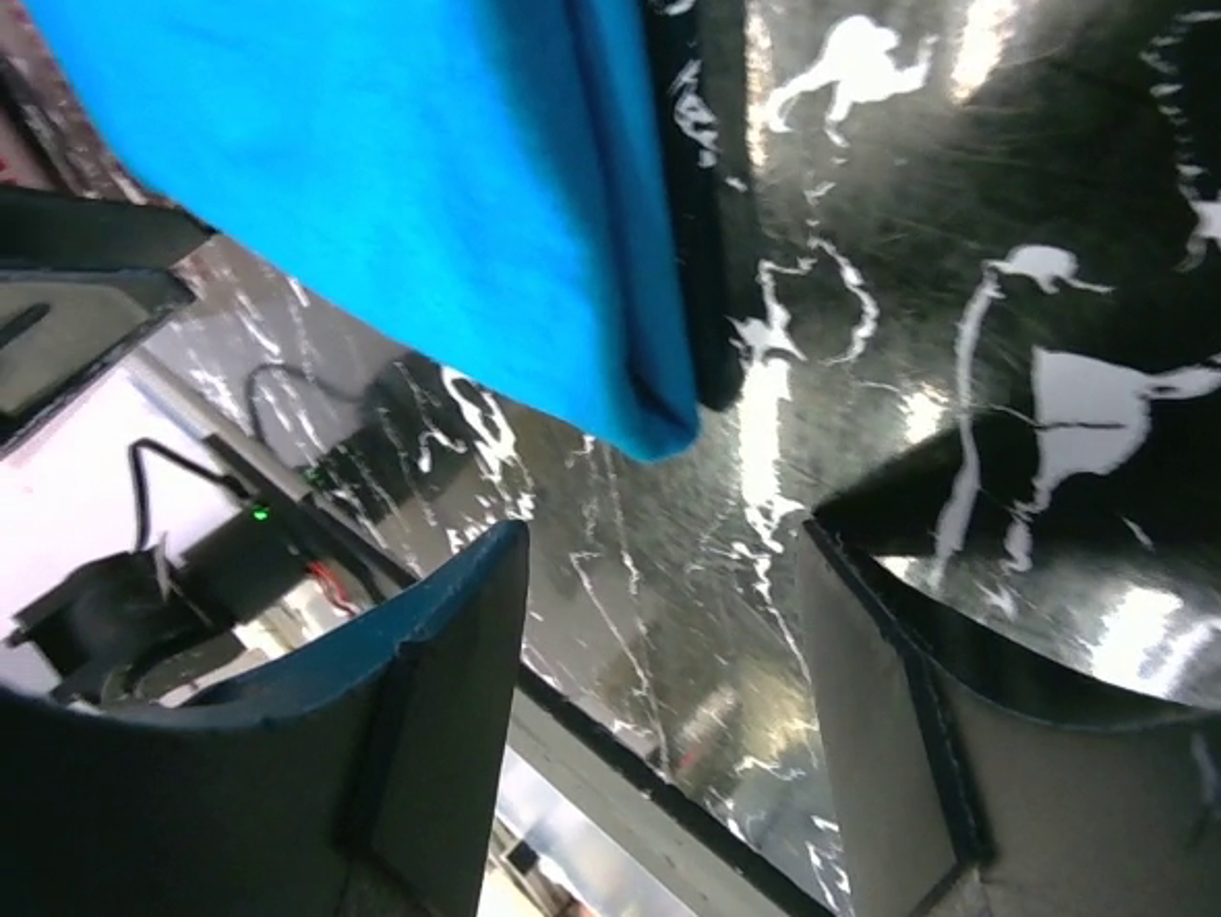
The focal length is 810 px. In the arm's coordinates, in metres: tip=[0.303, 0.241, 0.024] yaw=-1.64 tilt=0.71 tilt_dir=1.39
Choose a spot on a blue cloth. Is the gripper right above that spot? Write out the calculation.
Blue cloth: at (406, 108)
Going straight down, the gripper lands at: (722, 476)
Gap right in the image: about -0.047 m
Gap up in the image: about 0.068 m
Image right, in the arm's axes = (cos(yaw), sin(yaw)) = (cos(-1.64), sin(-1.64)) = (-0.069, -0.998)
Image up, in the arm's axes = (-sin(yaw), cos(yaw)) = (0.998, -0.069)
Move = gap right * image right + gap up * image up = -0.047 * (-0.069, -0.998) + 0.068 * (0.998, -0.069) = (0.071, 0.042) m
New position = tip + move = (0.303, 0.241) + (0.071, 0.042) = (0.374, 0.283) m
Length of the move = sqrt(0.071^2 + 0.042^2) = 0.082 m
Lined up (within 0.02 m)? 0.082 >= 0.02, so no
